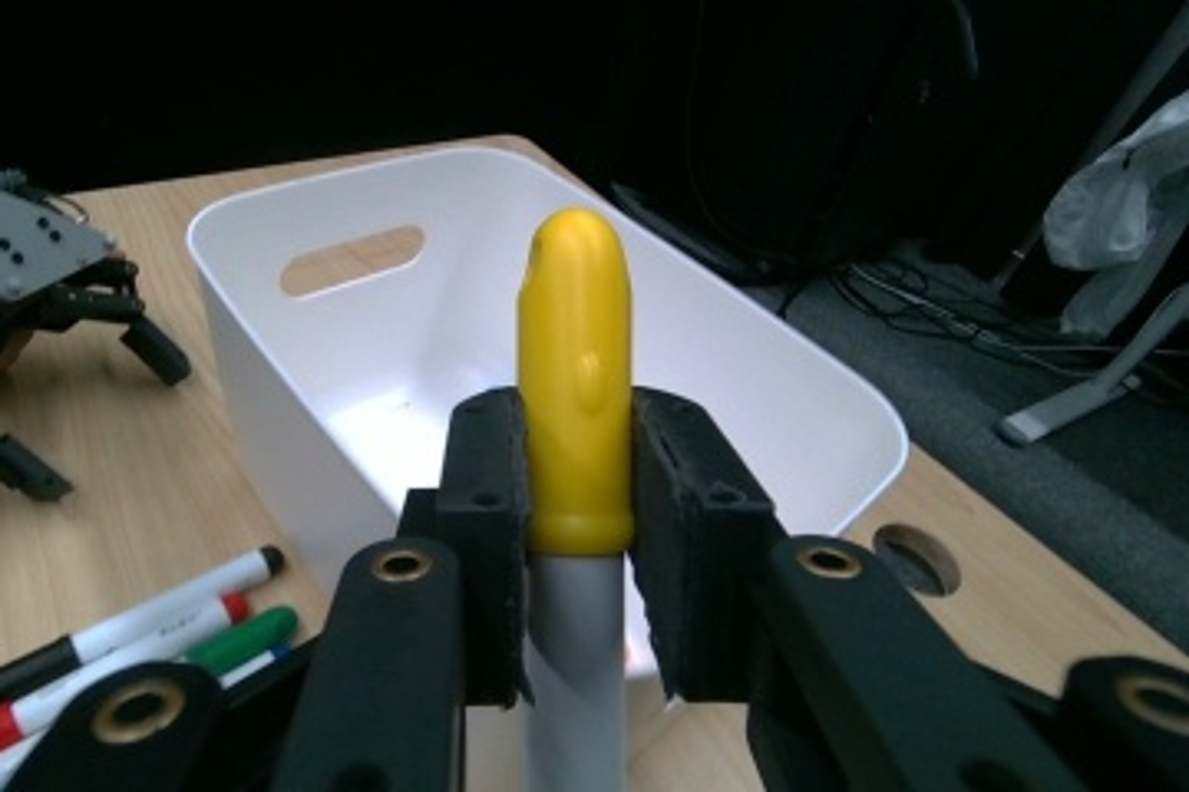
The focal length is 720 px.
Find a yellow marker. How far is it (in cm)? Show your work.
Location: (576, 288)
Edge pixels: (572, 209), (577, 552)
Apparent size = sqrt((577 - 572)^2 + (552 - 209)^2) = 343 px
Physical size ≈ 5.1 cm
Distance = focal length * physical size / apparent size = 720 * 5.1 / 343 = 10.7 cm
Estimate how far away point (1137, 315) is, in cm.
162.3
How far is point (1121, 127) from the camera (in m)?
1.716
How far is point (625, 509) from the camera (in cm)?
9.7
